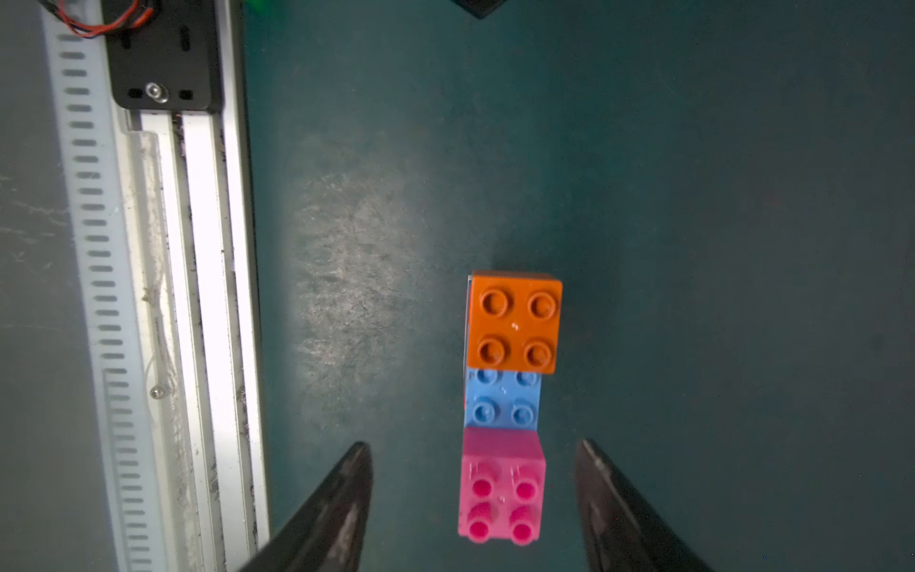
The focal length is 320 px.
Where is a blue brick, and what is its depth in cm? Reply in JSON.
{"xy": [503, 401], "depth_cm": 13.5}
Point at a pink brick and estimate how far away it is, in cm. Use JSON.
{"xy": [500, 491], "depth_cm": 12.2}
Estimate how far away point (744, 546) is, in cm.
31.0
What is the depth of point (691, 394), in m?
0.289
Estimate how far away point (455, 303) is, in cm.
27.3
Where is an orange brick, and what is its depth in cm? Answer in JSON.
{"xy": [515, 321], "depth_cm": 11.3}
